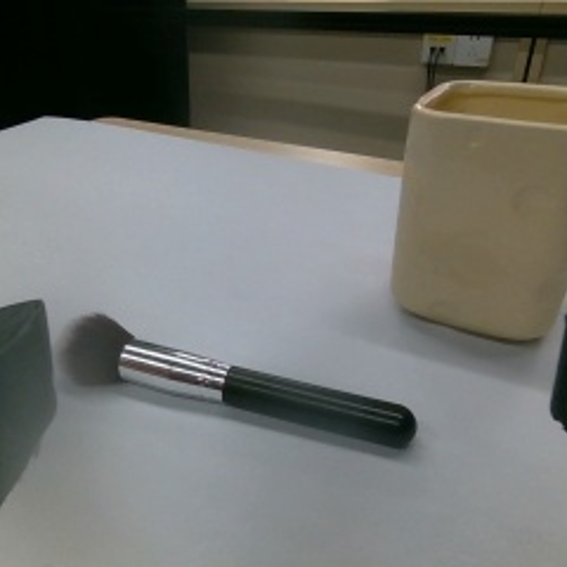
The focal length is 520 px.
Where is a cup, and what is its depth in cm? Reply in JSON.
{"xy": [506, 206], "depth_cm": 21.8}
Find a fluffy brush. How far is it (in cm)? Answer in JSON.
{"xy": [249, 388], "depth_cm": 21.6}
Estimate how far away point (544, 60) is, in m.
1.28
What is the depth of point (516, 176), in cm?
21.1
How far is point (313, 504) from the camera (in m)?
0.18
